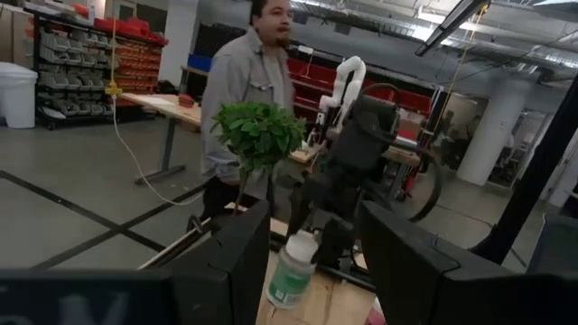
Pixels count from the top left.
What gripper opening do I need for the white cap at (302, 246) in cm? Somewhere near 4 centimetres.
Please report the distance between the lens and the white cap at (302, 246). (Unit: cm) The white cap at (302, 246) sits about 45 centimetres away.
